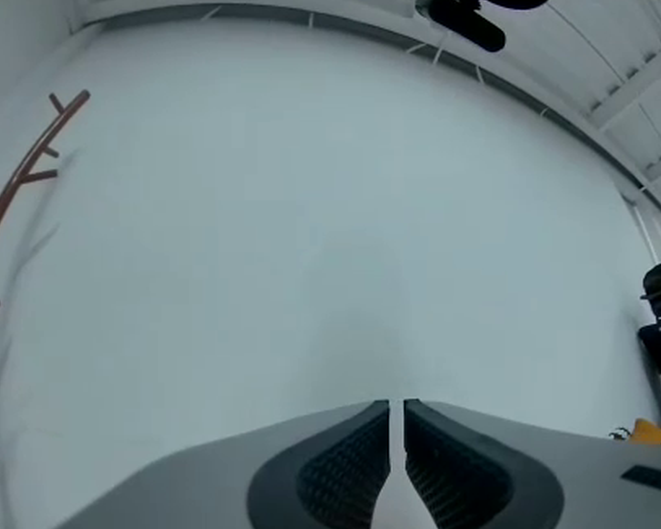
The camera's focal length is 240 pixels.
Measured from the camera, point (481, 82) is 115.8 cm away.
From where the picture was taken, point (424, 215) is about 61.2 cm away.
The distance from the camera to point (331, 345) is 45.0 cm.
